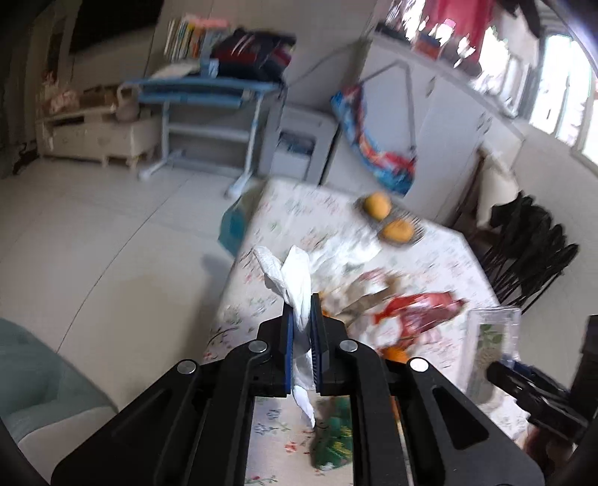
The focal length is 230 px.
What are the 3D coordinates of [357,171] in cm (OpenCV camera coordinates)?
(31.9, -38.2, 116.3)

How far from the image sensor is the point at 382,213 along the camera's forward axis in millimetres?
397

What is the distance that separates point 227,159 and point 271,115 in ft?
1.620

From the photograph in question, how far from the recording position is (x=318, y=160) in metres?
1.162

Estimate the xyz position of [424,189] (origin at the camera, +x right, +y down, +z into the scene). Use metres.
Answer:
(0.745, -0.312, 1.190)

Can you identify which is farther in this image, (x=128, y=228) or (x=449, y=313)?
(x=128, y=228)

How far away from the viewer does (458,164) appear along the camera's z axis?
1047 mm

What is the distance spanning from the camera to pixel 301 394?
12.3cm

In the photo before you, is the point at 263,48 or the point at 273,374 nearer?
the point at 273,374

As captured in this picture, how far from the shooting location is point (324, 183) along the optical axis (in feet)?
4.072

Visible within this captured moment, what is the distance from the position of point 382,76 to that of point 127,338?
143.3 cm

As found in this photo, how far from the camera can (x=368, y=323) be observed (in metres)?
0.201

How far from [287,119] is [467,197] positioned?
3.836ft

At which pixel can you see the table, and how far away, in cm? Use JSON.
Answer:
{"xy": [441, 262], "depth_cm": 37.0}

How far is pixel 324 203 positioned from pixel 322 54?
1.118 meters

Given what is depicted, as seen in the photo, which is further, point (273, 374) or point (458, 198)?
point (458, 198)

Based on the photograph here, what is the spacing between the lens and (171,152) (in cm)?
130.1

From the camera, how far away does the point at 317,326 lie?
0.299ft
